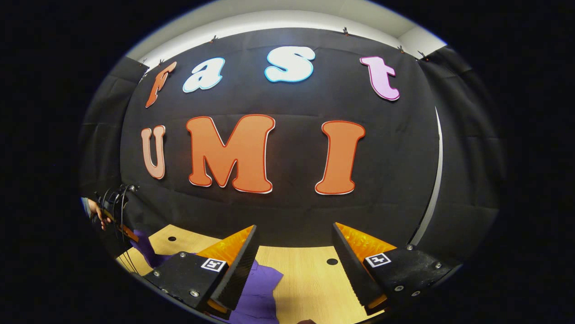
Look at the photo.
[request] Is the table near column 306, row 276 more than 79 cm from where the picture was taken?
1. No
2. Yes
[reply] 1
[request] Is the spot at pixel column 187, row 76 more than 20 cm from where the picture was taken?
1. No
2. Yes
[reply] 2
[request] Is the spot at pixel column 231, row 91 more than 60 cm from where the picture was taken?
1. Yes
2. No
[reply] 2
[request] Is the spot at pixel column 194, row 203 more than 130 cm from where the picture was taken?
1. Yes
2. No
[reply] 2
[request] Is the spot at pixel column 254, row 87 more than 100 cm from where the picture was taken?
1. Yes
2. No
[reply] 2
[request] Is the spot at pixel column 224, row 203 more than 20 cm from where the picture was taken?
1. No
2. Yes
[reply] 2
